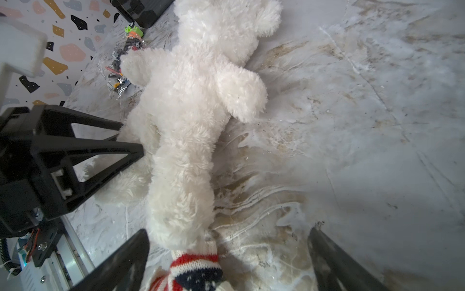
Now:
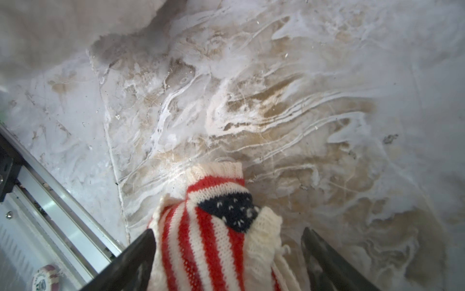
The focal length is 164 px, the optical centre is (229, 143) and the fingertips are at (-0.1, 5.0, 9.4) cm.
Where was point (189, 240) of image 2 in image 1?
out of view
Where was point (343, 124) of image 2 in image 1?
[286, 211]
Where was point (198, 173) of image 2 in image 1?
[178, 252]
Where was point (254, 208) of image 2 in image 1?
[212, 282]
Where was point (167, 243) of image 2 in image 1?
out of view
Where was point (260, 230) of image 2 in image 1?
out of view
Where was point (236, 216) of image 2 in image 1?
[199, 289]
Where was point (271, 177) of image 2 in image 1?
[238, 254]
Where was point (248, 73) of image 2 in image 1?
[223, 169]
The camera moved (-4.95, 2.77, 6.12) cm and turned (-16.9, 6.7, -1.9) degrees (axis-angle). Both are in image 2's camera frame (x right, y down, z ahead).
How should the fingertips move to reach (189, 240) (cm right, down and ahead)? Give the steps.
In image 1: out of view, so can't triangulate
Estimated depth ≈ 9.8 cm
Right of the camera ≈ -2.3 cm
Down from the camera ≈ 5.4 cm
Offset = (right, down, depth) - fingertips = (-2.3, 5.4, 9.8) - (-0.1, 5.0, 9.4) = (-2.2, 0.4, 0.4) cm
Is that point where the fingertips would close? maybe
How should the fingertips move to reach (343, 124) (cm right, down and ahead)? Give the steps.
In image 1: (286, 211)
Lens distortion: small
Without the rotation = (286, 211) rotated by (16.9, -6.7, 1.9) degrees = (261, 159)
Disparity in x = 261 - 343 = -82 px
Pixels from centre = 261 - 229 = 32 px
Depth = (focal length · move right - pixels from centre · move ahead) / disparity = (164 · (-4.95) - 32 · 6.12) / (-82) = (-811.8 - 195.84) / (-82) = -1007.64 / (-82) = 12.3 cm
Right of the camera = (x - centre x) · depth / focal length = (343 - 229) · 12.3 / 164 = 8.6 cm
Down from the camera = (y - centre y) · depth / focal length = (124 - 143) · 12.3 / 164 = -1.4 cm
Offset = (right, down, depth) - fingertips = (8.6, -1.4, 12.3) - (-0.1, 5.0, 9.4) = (8.7, -6.4, 2.9) cm
Is that point where the fingertips would close? no
